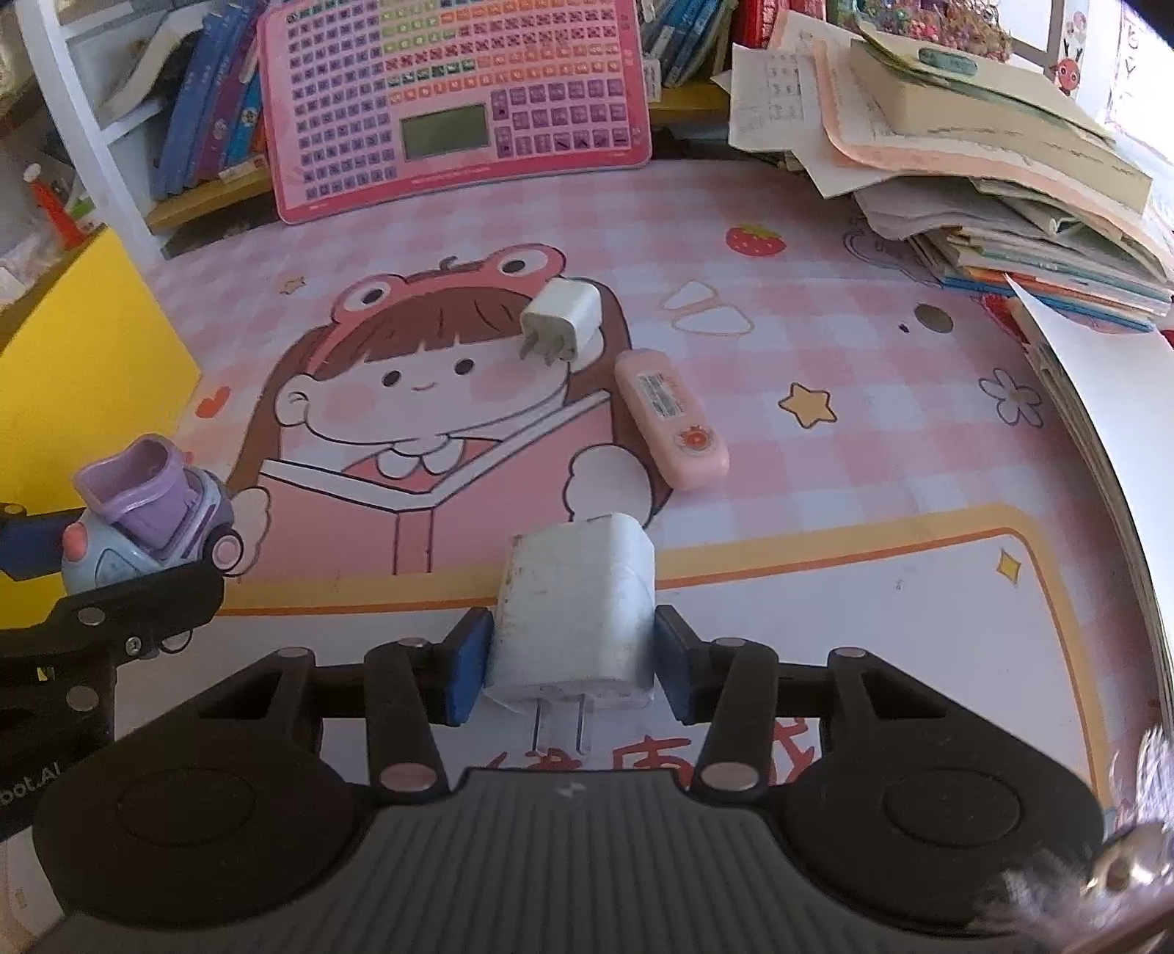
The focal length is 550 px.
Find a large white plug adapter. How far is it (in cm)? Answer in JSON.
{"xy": [573, 610], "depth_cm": 12.8}
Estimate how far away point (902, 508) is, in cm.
18.5
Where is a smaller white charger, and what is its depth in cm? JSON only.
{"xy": [562, 320], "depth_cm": 22.8}
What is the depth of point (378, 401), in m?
0.25
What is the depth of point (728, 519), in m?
0.19
